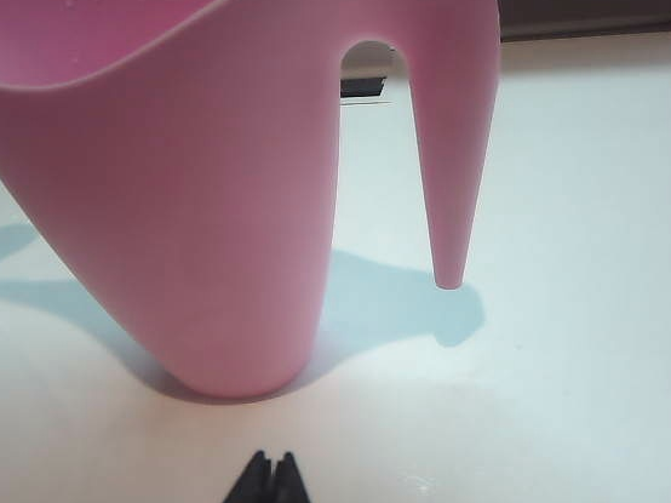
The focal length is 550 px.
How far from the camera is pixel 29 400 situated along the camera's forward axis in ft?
1.050

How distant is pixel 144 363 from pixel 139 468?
0.073 m

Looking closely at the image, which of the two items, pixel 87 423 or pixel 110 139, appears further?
pixel 87 423

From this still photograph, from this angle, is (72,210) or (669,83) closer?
(72,210)

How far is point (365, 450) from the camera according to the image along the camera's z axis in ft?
0.864

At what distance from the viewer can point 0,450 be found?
29.3 cm

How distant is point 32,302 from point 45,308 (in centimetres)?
1.6

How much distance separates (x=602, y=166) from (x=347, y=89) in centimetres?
31.1

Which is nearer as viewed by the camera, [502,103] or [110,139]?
[110,139]

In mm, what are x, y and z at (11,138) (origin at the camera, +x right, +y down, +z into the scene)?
(-105, -37, 179)

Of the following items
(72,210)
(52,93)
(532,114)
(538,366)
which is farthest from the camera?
(532,114)

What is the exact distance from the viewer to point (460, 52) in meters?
0.188

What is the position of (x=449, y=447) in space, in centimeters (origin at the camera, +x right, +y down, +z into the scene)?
(5.4, 9.2, 25.8)

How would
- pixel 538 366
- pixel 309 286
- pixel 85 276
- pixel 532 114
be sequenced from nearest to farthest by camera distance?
pixel 85 276, pixel 309 286, pixel 538 366, pixel 532 114

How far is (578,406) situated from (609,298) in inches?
3.25

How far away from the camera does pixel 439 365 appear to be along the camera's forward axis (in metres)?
0.298

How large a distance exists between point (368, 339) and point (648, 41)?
0.522 m

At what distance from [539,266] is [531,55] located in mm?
382

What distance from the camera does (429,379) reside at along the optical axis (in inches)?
11.48

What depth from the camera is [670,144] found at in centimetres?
44.3

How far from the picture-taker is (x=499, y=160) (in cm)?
46.2

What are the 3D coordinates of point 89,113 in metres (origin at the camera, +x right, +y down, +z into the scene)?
(-0.075, -0.042, 0.168)

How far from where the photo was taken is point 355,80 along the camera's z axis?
66.1 centimetres
